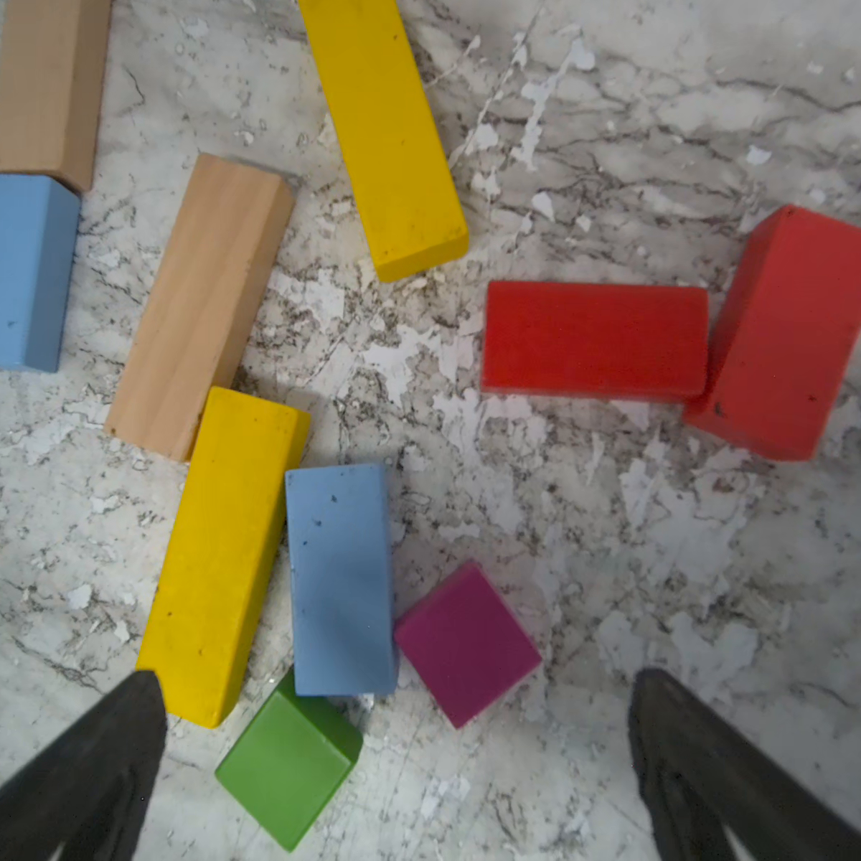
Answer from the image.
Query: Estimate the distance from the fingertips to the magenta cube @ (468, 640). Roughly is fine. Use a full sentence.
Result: The magenta cube @ (468, 640) lies roughly 2 inches from the fingertips.
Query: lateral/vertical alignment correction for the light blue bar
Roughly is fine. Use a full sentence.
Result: Aligning the claw with the light blue bar in the tool frame takes 5 inches to the left and 2 inches up.
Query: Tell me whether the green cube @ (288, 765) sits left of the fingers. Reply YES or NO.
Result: YES
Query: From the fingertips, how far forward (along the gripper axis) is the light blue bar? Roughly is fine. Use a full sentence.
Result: In the pointing direction, the distance still to close between the jaws and the light blue bar is 4 inches.
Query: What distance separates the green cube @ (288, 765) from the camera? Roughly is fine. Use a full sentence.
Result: The green cube @ (288, 765) lies at roughly 5 inches from the camera.
